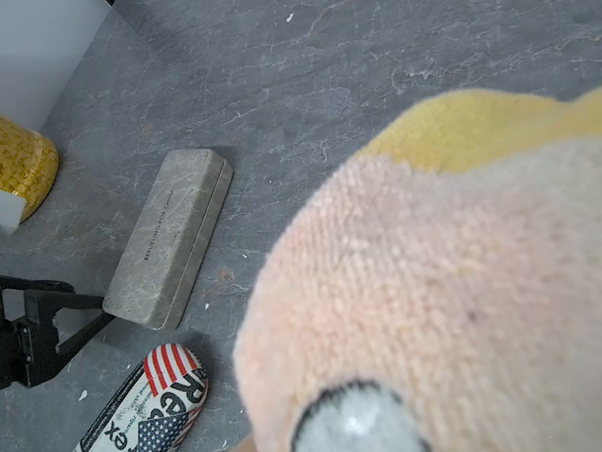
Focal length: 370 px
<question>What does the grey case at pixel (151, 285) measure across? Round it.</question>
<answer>About 7 cm</answer>
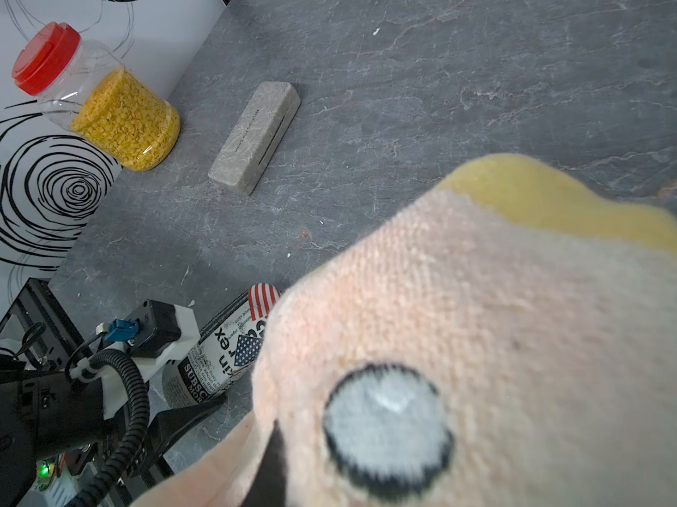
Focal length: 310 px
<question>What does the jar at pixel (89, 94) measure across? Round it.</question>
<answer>About 12 cm</answer>
